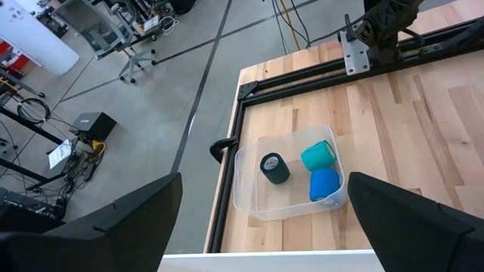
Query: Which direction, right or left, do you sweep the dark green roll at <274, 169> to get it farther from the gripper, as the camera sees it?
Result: right
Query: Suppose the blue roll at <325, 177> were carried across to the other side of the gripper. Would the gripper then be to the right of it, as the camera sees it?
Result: yes
